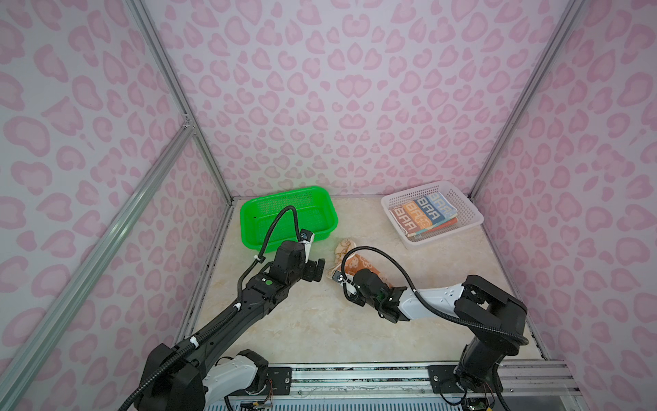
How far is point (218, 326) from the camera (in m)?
0.46
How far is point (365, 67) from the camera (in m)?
0.84
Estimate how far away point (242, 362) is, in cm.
62.2
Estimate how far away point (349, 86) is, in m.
0.89
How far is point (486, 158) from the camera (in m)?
1.11
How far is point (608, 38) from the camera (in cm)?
64.5
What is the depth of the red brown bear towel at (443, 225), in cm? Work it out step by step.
Edges: (428, 232), (458, 218)
Real span ≈ 14.8 cm
Span in the image = √((458 - 428)² + (232 - 218)²) = 33 px
Focal length ≈ 260 px
Distance from the camera = focal length × real span / span in the image = 260 × 14.8 / 33 = 116.6 cm
